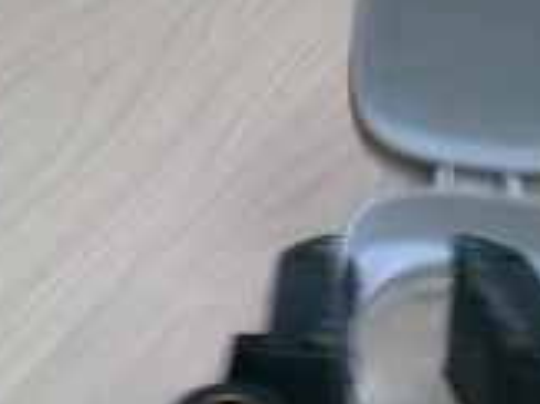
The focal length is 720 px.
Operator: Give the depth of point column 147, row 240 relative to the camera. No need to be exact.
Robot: 294 millimeters
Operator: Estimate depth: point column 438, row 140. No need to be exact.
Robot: 178 millimeters
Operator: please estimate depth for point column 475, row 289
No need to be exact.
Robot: 95 millimeters
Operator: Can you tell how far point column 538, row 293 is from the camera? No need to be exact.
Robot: 91 millimeters
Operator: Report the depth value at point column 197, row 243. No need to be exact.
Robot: 294 millimeters
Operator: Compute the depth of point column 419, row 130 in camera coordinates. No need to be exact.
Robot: 177 millimeters
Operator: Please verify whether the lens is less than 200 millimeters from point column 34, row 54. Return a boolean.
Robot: False
